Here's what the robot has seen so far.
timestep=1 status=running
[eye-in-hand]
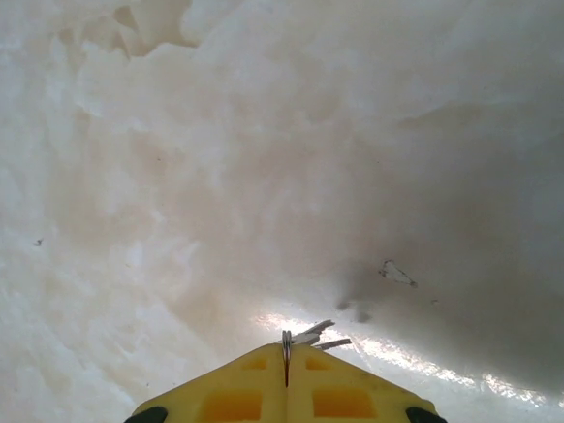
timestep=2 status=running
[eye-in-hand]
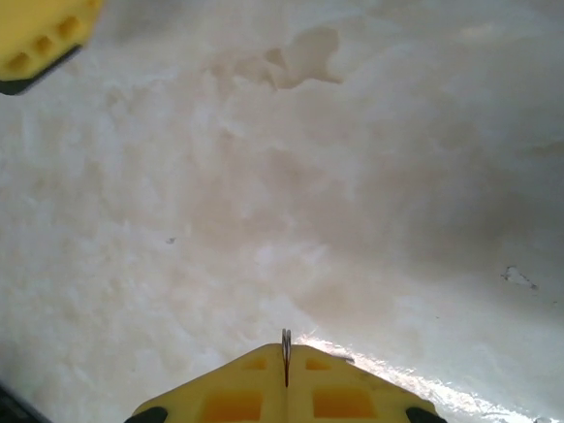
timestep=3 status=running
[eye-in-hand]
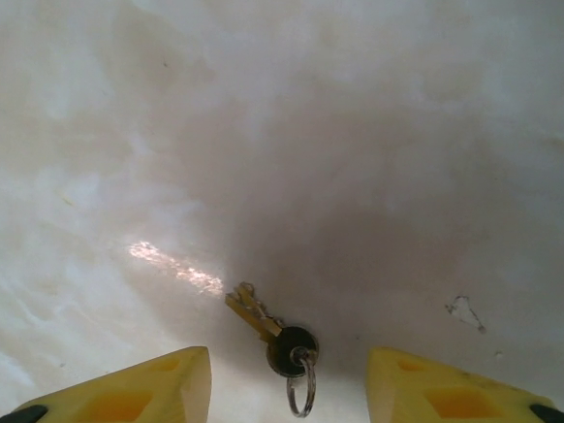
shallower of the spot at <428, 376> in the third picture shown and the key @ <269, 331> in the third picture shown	the spot at <428, 376> in the third picture shown
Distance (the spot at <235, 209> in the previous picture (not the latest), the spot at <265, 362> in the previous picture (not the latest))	12.9 cm
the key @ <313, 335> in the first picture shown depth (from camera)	13.0 cm
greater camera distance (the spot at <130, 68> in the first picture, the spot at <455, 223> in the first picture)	the spot at <130, 68> in the first picture
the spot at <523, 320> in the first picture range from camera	10.1 cm
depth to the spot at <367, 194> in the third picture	9.5 cm
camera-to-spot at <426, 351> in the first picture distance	11.3 cm
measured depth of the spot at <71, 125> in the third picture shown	10.9 cm
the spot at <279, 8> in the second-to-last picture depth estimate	18.7 cm
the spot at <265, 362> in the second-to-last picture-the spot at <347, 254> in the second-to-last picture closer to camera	the spot at <265, 362> in the second-to-last picture
